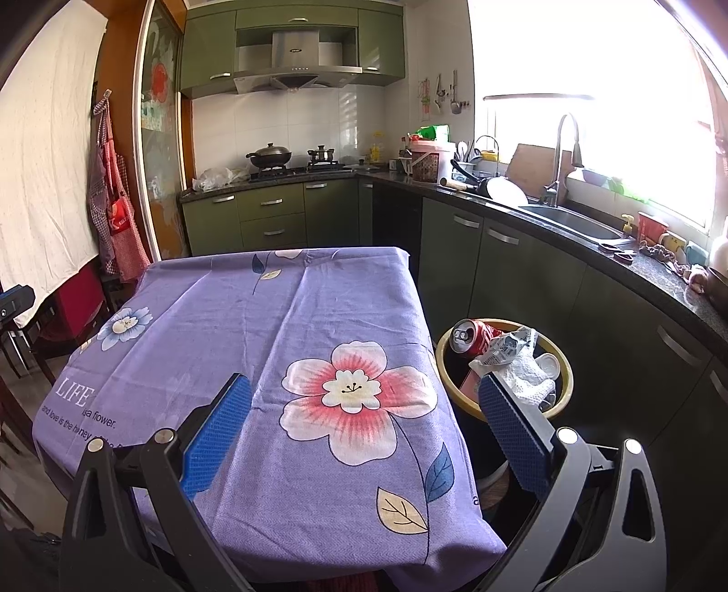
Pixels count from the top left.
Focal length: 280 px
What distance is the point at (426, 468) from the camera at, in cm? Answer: 20.7 centimeters
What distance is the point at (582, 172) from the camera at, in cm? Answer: 83.0 centimeters
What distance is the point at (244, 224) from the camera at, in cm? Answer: 178.2 centimeters
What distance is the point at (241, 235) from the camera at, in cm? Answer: 181.0 centimeters
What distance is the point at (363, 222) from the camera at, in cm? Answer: 197.9 centimeters
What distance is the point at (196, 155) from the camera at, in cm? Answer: 180.9 centimeters
